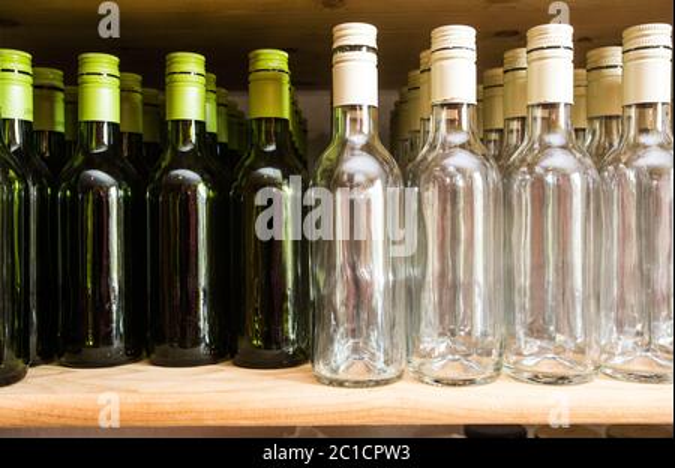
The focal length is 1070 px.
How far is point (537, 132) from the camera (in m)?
0.761
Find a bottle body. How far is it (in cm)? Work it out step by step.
Location: (456, 257)
Opposite edges: (456, 383), (459, 104)
Size in the image = √((459 - 456)² + (383 - 104)²) = 279 px
Physical size ≈ 19.9 cm
Distance = focal length × physical size / size in the image = 1070 × 19.9 / 279 = 76.3 cm
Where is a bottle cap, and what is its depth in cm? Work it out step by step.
Location: (354, 65)
Opposite edges: (354, 23), (356, 104)
Size in the image = √((356 - 354)² + (104 - 23)²) = 81 px
Physical size ≈ 5.6 cm
Distance = focal length × physical size / size in the image = 1070 × 5.6 / 81 = 74.0 cm
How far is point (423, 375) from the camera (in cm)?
74.2
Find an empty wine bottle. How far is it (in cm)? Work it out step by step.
Location: (371, 245)
Opposite edges: (356, 23), (359, 386)
Size in the image = √((359 - 356)² + (386 - 23)²) = 363 px
Physical size ≈ 26.0 cm
Distance = focal length × physical size / size in the image = 1070 × 26.0 / 363 = 76.6 cm
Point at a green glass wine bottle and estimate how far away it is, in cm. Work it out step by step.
Location: (252, 221)
Opposite edges: (267, 50), (273, 365)
Size in the image = √((273 - 267)² + (365 - 50)²) = 315 px
Physical size ≈ 23.7 cm
Distance = focal length × physical size / size in the image = 1070 × 23.7 / 315 = 80.5 cm
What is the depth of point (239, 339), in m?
0.806
